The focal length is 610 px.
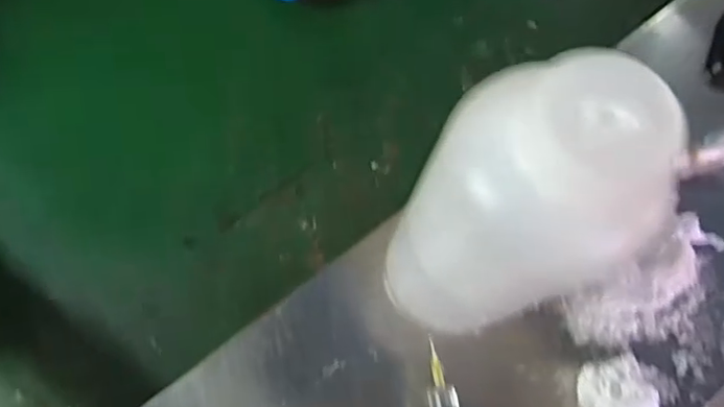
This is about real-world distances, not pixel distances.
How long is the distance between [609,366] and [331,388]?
18.4 cm

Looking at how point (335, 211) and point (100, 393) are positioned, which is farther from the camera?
point (335, 211)

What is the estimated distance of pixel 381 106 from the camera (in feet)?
1.704

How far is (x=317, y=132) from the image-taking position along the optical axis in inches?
20.26

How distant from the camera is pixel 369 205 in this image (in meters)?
0.493

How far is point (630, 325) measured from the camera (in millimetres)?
448

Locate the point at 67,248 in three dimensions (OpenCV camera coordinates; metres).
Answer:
(-0.229, 0.035, 0.455)

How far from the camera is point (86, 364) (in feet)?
1.402

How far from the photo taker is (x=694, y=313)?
0.456m

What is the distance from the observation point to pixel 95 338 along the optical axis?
17.07 inches

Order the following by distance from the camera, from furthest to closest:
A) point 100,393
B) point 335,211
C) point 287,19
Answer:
point 287,19
point 335,211
point 100,393

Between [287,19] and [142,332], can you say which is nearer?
[142,332]

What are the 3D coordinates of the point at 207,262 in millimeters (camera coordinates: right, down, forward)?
(-121, 46, 463)

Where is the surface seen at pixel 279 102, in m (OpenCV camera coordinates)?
(-0.073, -0.087, 0.522)

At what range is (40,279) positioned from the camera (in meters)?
0.444

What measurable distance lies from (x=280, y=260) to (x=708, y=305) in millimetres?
312

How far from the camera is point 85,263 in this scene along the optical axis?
452 mm

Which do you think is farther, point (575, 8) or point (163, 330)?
point (575, 8)

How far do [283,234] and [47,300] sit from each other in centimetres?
18.4

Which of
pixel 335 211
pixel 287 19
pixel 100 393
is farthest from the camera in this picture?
pixel 287 19

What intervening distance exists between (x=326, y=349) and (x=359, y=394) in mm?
38

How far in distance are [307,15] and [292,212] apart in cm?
18.8

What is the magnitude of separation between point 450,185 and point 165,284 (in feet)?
0.905
